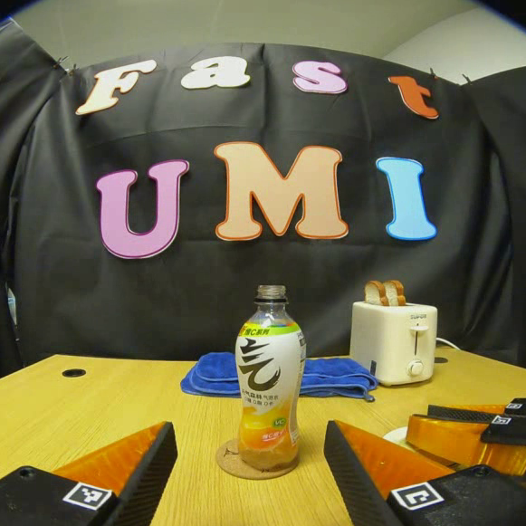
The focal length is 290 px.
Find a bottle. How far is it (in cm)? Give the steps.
Pixel: (272, 341)
Edges: (238, 377), (301, 377)
Apparent size = 301 - 238 = 63 px
Actual size: about 5.3 cm
Distance = focal length * actual size / apparent size = 290 * 5.3 / 63 = 24.4 cm
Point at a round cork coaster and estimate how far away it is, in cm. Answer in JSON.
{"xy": [227, 456], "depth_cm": 27.2}
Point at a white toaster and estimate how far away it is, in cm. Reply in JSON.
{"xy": [392, 329], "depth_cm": 46.2}
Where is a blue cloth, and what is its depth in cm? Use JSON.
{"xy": [336, 377], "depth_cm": 47.3}
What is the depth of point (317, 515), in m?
0.173
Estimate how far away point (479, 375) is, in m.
0.462
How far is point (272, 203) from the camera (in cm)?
71.3
